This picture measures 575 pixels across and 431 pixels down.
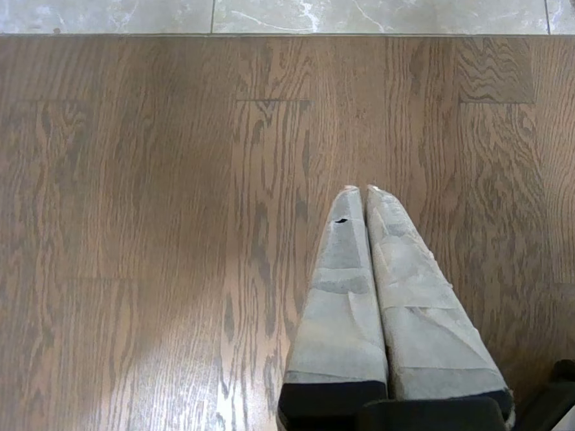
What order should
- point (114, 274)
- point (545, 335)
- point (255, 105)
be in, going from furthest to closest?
point (255, 105) > point (114, 274) > point (545, 335)

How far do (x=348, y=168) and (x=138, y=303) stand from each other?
0.40 m

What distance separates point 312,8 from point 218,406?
0.70 meters

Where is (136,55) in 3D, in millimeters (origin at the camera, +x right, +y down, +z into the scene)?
(-272, -289, 791)

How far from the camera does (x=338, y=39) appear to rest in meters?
0.76

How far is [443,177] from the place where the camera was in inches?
26.91

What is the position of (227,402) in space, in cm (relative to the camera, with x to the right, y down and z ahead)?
(-9.0, 28.3, 63.7)

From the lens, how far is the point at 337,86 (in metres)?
0.74

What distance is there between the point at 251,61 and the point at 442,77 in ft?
1.12

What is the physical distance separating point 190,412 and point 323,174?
424 millimetres

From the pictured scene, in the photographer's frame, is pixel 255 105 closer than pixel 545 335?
No

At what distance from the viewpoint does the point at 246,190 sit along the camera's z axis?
71.1 cm

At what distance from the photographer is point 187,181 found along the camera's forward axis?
28.52 inches

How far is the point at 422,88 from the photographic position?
0.72m

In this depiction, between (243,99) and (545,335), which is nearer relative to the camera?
(545,335)

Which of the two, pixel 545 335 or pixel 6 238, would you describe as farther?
pixel 6 238

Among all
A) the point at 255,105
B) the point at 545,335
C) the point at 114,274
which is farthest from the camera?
the point at 255,105

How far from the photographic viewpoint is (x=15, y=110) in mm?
787

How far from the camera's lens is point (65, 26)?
0.82 metres

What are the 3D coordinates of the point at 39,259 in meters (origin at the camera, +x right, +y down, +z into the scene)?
(-0.401, 0.072, 0.719)

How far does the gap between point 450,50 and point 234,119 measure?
1.329 feet

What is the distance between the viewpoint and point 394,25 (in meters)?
0.76

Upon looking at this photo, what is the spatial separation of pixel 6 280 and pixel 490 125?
0.84m
